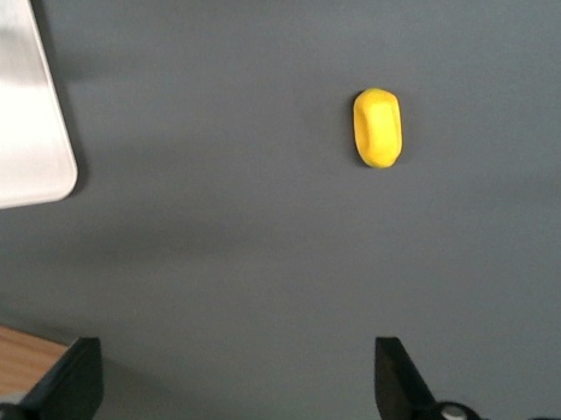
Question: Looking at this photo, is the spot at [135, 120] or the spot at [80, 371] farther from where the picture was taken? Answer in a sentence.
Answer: Comparing the spot at [135, 120] with the spot at [80, 371], the object at greater depth is the spot at [135, 120].

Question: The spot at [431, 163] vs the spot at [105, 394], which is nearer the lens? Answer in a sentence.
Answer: Comparing how far the spot at [431, 163] and the spot at [105, 394] are from the camera, the nearer is the spot at [431, 163].

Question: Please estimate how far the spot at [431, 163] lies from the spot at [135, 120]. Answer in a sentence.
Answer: A straight line from the spot at [431, 163] to the spot at [135, 120] would be 12.8 inches long.

